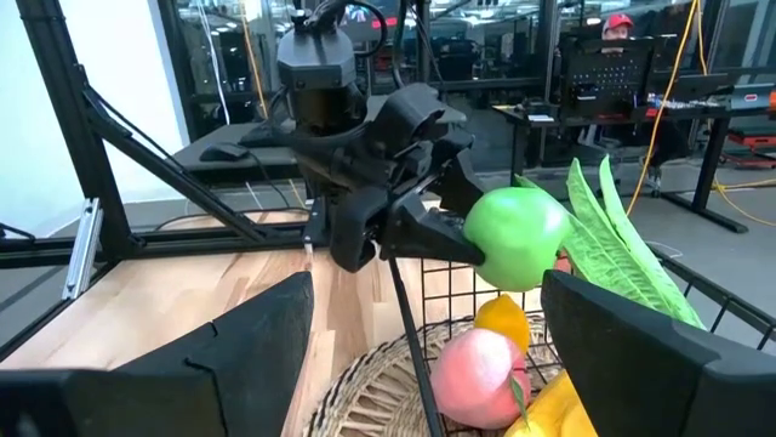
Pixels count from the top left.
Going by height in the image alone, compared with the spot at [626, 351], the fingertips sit higher.
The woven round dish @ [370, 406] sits 338 mm from the camera.
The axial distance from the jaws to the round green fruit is 154 mm.
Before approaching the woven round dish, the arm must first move 33 mm to the left and 216 mm down.
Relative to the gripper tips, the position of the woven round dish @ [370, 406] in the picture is lower.
